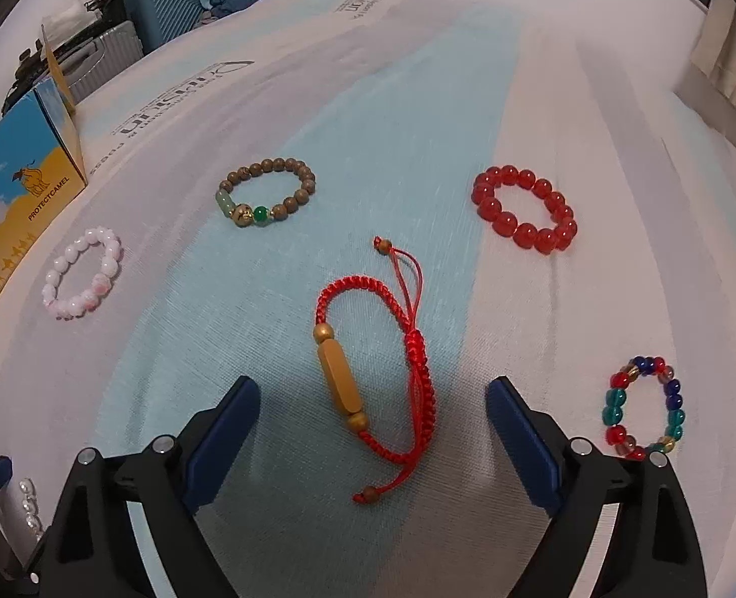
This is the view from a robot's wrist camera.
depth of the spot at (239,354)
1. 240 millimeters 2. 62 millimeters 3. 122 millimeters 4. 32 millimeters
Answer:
3
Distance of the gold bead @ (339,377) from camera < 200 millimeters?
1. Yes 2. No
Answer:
1
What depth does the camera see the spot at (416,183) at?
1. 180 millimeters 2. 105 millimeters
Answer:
1
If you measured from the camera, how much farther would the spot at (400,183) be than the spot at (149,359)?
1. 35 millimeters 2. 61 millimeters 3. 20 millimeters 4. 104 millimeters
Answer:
2
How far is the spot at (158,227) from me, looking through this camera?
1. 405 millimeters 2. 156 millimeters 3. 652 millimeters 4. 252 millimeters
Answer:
2
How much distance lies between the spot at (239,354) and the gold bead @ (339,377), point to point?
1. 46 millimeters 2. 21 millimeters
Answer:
1
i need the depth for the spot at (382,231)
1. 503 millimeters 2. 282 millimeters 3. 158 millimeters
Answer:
3
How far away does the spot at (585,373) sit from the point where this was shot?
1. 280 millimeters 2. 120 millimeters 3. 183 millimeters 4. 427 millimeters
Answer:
2
